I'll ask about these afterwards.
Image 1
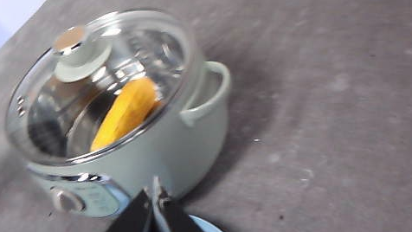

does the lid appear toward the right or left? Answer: Left
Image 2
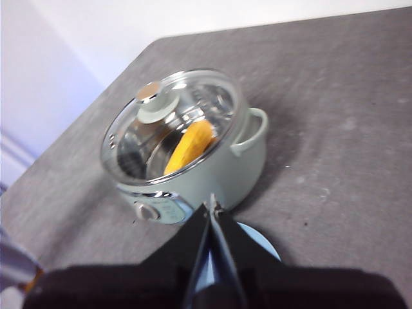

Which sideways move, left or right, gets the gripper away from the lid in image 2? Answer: Right
